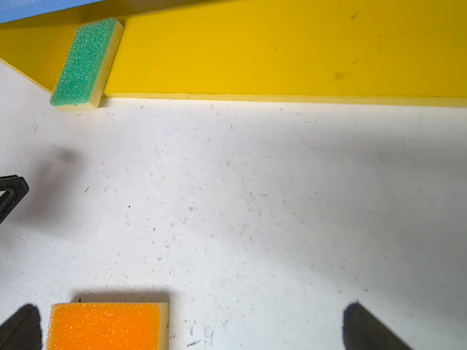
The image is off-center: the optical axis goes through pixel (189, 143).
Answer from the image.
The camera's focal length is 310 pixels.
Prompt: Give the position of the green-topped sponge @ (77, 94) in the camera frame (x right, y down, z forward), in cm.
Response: (-13.7, -5.6, 36.4)

